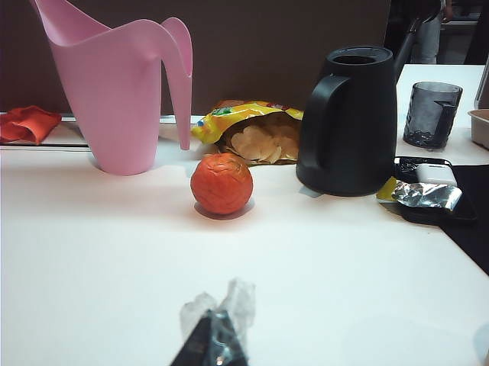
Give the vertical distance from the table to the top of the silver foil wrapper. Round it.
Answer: It reaches 3 centimetres.
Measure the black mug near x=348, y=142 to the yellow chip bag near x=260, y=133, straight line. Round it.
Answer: I get 18 centimetres.
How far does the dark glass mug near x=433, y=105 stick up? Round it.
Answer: Its top is 10 centimetres up.
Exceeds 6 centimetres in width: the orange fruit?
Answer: yep
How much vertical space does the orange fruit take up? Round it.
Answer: It's 7 centimetres tall.
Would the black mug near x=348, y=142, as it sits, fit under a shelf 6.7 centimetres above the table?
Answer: nope
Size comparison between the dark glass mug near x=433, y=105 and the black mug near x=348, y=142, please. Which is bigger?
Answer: the black mug
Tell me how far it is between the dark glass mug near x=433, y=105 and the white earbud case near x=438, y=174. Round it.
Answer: roughly 18 centimetres
